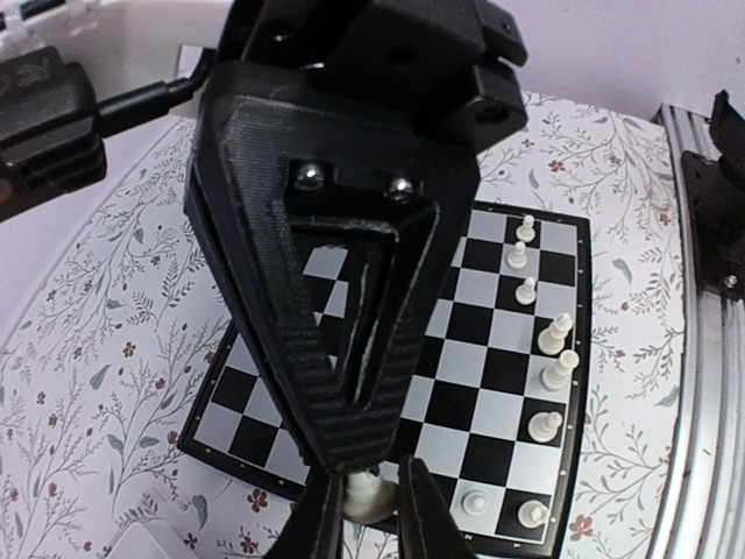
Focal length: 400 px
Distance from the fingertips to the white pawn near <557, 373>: 193mm.
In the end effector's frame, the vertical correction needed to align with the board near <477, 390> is 94mm down.
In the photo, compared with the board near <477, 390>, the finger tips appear lower.
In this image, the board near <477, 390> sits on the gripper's right.
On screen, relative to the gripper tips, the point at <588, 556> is lower.
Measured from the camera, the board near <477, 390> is 255mm away.
